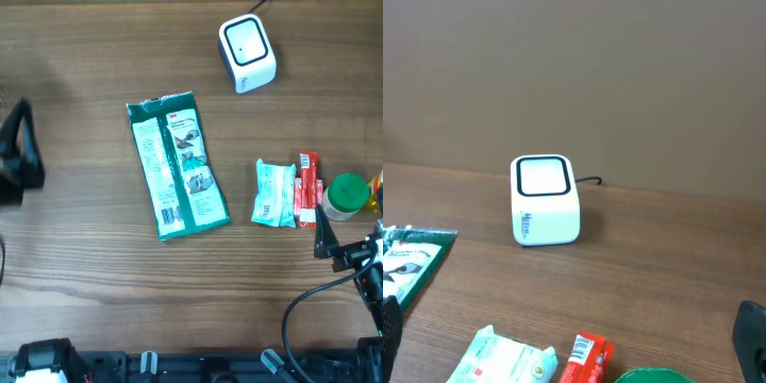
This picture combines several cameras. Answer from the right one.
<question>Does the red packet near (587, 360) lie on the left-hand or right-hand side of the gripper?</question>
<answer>Right.</answer>
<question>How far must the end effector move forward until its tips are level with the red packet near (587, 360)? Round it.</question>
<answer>5 in.</answer>
